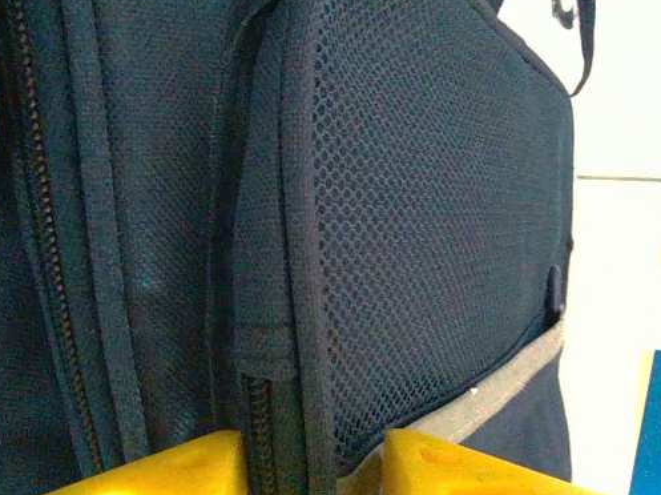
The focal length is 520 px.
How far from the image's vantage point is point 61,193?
8.5 centimetres

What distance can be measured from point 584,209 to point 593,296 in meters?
0.140

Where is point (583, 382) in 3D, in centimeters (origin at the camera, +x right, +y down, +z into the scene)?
(35.8, 19.2, 75.0)

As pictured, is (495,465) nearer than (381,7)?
Yes

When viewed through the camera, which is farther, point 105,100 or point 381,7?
point 381,7

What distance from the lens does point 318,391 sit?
0.282 feet

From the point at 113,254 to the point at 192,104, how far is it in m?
0.031

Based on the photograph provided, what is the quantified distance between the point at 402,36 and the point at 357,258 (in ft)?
0.172

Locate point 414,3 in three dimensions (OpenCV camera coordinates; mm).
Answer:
(19, -55, 119)

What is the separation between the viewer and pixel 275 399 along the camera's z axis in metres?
0.086

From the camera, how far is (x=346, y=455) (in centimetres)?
9.2

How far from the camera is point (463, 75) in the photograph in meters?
0.143

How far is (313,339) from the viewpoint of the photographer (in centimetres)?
8.7

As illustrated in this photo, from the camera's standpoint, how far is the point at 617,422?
71.4 centimetres

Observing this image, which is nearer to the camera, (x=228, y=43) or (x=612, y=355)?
(x=228, y=43)

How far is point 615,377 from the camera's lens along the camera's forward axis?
0.733 metres

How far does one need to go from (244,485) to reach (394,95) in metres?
0.083
